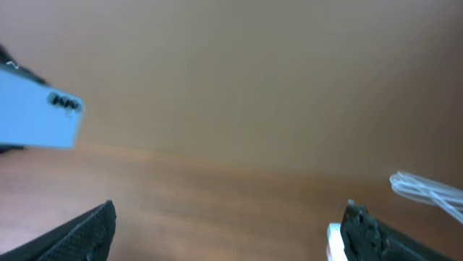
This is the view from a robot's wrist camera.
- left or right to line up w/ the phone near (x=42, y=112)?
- Left
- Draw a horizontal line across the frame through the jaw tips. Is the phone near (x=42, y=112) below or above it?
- Above
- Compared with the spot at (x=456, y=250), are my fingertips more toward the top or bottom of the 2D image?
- Top
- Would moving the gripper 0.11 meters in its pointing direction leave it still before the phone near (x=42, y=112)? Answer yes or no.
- Yes
